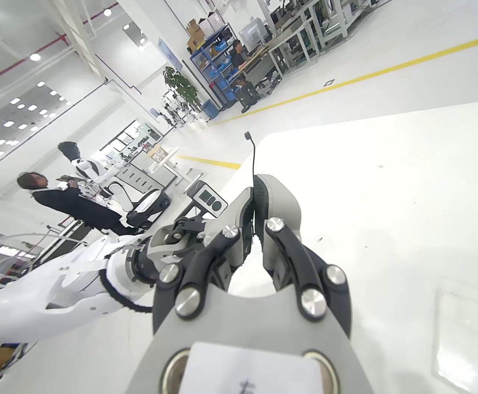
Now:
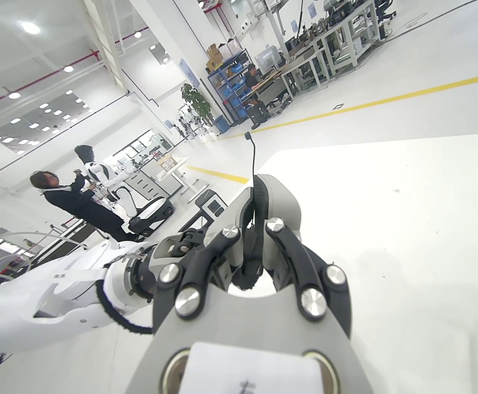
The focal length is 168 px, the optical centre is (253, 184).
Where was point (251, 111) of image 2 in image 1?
[240, 93]
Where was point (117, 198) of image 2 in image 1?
[111, 194]
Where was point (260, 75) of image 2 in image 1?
[246, 52]
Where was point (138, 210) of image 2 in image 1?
[134, 204]
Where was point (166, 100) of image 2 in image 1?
[148, 87]
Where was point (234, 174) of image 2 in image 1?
[227, 160]
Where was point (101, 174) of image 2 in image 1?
[90, 171]
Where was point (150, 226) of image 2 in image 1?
[148, 218]
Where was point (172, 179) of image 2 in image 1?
[165, 170]
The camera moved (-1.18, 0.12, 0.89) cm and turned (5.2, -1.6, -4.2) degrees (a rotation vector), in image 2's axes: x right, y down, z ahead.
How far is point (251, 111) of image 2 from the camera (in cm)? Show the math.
Same point in image 1: (240, 93)
Lens distortion: small
With the camera's turn undone = (240, 93) rotated by (-5.2, 1.6, 4.2) degrees = (251, 111)
Parallax in x = 251 - 251 = 0 px, too small to triangulate
Estimated depth: about 399.6 cm
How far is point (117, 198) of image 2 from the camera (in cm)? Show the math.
Same point in image 1: (111, 194)
Lens distortion: small
With the camera's turn undone = (111, 194) rotated by (-5.2, 1.6, 4.2) degrees = (117, 199)
Parallax in y = 199 - 198 = 1 px, too small to triangulate
Estimated depth: about 249.6 cm
